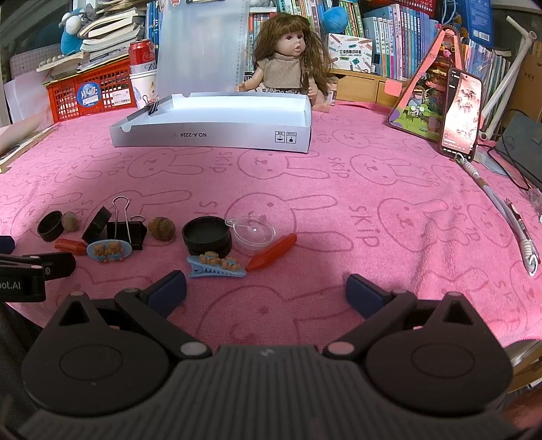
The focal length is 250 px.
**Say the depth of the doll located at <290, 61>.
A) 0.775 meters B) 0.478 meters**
B

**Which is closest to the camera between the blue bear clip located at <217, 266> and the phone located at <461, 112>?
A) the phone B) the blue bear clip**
B

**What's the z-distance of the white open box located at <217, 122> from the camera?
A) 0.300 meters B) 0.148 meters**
A

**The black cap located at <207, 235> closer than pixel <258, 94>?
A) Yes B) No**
A

